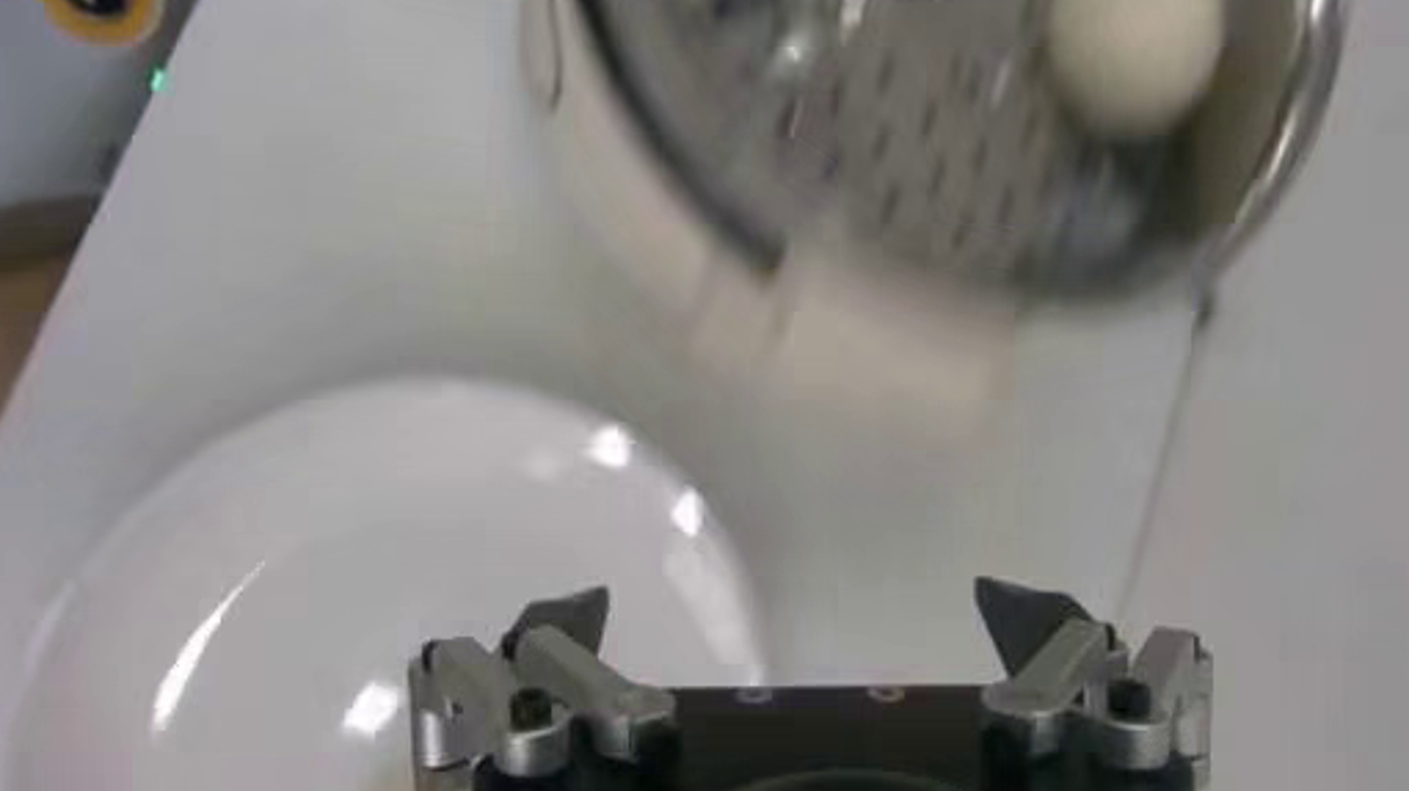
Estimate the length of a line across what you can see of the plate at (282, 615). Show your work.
Actual size ≈ 29.3 cm
Opposite edges: (56, 632), (759, 632)
Size in pixels = 759 − 56 = 703 px
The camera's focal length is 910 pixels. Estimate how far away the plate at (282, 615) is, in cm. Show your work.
Depth = focal length × actual size ÷ size in pixels = 910 × 29.3 ÷ 703 = 37.9 cm
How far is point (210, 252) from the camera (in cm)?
38.6
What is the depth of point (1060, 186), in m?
0.38
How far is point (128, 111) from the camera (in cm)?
82.4
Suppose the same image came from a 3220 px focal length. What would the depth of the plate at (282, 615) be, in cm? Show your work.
Depth = focal length × actual size ÷ size in pixels = 3220 × 29.3 ÷ 703 = 134.2 cm
